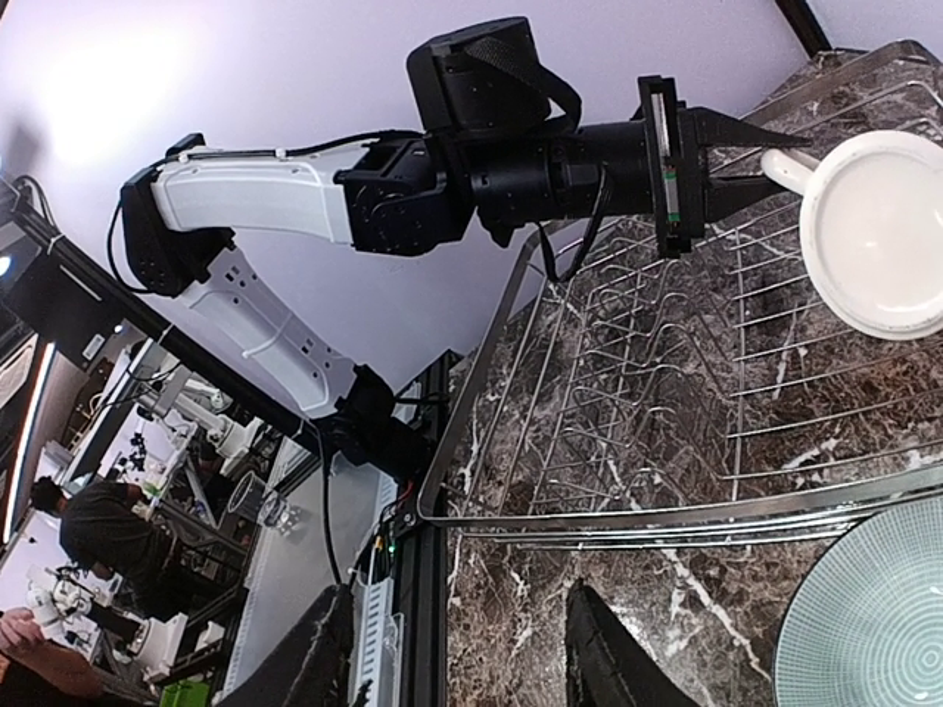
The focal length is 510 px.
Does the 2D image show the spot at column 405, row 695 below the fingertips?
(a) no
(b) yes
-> b
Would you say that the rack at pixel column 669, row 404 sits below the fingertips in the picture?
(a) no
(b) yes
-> a
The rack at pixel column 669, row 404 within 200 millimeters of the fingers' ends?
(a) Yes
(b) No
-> b
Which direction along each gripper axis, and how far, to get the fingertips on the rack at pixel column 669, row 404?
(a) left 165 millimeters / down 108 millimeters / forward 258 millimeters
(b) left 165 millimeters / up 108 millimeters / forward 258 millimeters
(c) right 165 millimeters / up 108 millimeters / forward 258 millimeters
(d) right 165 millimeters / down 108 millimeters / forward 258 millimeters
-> d
